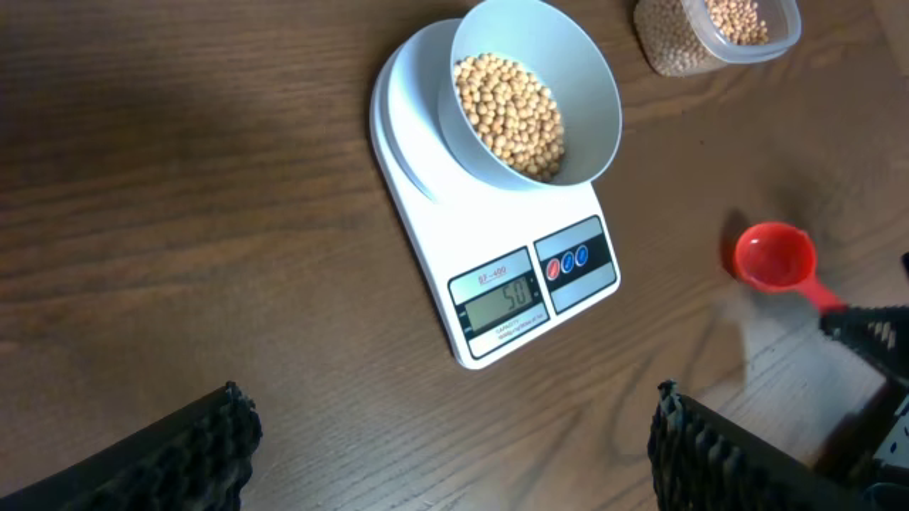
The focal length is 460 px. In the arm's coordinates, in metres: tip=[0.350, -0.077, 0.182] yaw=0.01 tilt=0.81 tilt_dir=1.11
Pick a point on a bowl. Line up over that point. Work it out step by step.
Bowl: at (521, 30)
Going straight down, the gripper lands at: (309, 387)
Offset right in the picture: about 0.102 m
Offset up in the picture: about 0.225 m
Picture right, in the arm's axes = (cos(yaw), sin(yaw)) = (cos(0.01), sin(0.01)) = (1.000, 0.010)
Picture up, in the arm's axes = (-sin(yaw), cos(yaw)) = (-0.010, 1.000)
Move = offset right * picture right + offset up * picture up = 0.102 * (1.000, 0.010) + 0.225 * (-0.010, 1.000) = (0.100, 0.226) m
Goal = tip + move = (0.350, -0.077) + (0.100, 0.226) = (0.450, 0.149) m
Length of the move = sqrt(0.100^2 + 0.226^2) = 0.247 m
Lined up already (within 0.02 m)? 0.247 >= 0.02, so no
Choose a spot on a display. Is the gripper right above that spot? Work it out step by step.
Display: at (506, 298)
Going straight down, the gripper lands at: (309, 387)
Offset right in the picture: about 0.121 m
Offset up in the picture: about 0.059 m
Picture right, in the arm's axes = (cos(yaw), sin(yaw)) = (cos(0.01), sin(0.01)) = (1.000, 0.010)
Picture up, in the arm's axes = (-sin(yaw), cos(yaw)) = (-0.010, 1.000)
Move = offset right * picture right + offset up * picture up = 0.121 * (1.000, 0.010) + 0.059 * (-0.010, 1.000) = (0.120, 0.060) m
Goal = tip + move = (0.350, -0.077) + (0.120, 0.060) = (0.470, -0.017) m
Length of the move = sqrt(0.120^2 + 0.060^2) = 0.134 m
Lined up (within 0.02 m)? 0.134 >= 0.02, so no
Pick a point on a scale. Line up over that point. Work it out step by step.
Scale: at (513, 247)
Going straight down, the gripper lands at: (309, 387)
Offset right in the picture: about 0.124 m
Offset up in the picture: about 0.093 m
Picture right, in the arm's axes = (cos(yaw), sin(yaw)) = (cos(0.01), sin(0.01)) = (1.000, 0.010)
Picture up, in the arm's axes = (-sin(yaw), cos(yaw)) = (-0.010, 1.000)
Move = offset right * picture right + offset up * picture up = 0.124 * (1.000, 0.010) + 0.093 * (-0.010, 1.000) = (0.123, 0.094) m
Goal = tip + move = (0.350, -0.077) + (0.123, 0.094) = (0.473, 0.017) m
Length of the move = sqrt(0.123^2 + 0.094^2) = 0.155 m
Lined up already (within 0.02 m)? 0.155 >= 0.02, so no
